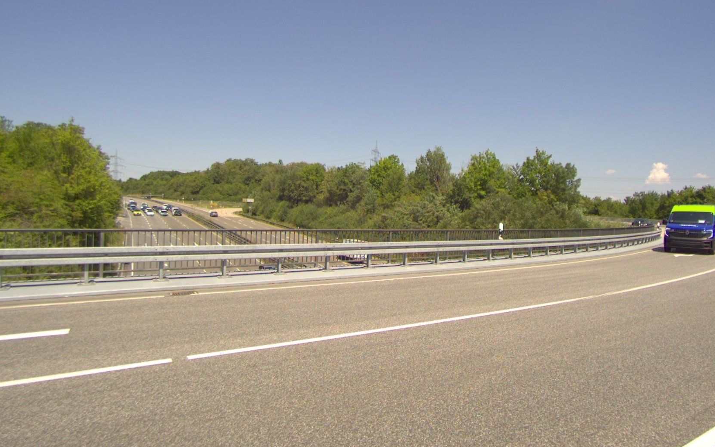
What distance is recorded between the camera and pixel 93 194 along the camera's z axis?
106 feet

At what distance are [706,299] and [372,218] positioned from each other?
7036 centimetres

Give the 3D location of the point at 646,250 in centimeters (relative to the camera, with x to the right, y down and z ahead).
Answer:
(1362, 121, 2036)

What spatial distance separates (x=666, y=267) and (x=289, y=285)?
12.0 metres

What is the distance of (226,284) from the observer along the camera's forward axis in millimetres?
8449

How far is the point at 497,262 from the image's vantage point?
45.3 ft

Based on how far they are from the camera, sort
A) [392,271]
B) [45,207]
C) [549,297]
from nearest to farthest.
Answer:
[549,297], [392,271], [45,207]

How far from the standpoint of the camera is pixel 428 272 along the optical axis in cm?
1088

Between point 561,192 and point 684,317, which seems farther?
point 561,192

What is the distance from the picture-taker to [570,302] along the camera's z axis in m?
7.55

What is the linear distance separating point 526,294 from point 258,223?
20.4 feet

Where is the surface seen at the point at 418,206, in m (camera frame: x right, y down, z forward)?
(9.61, -2.60, 67.77)

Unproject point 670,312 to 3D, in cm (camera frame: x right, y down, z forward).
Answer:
(505, 138, 701)

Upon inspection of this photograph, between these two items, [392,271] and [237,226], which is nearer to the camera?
[237,226]

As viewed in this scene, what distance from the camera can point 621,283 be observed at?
9994 mm

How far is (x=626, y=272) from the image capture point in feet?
39.2

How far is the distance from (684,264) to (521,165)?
171 feet

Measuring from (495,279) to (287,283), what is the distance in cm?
496

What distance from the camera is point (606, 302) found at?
777 centimetres

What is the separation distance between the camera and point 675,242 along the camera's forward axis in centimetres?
2271

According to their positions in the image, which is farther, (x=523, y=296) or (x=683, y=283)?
(x=683, y=283)

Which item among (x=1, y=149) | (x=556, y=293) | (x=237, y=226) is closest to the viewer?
(x=556, y=293)

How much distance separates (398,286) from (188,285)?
4228 mm
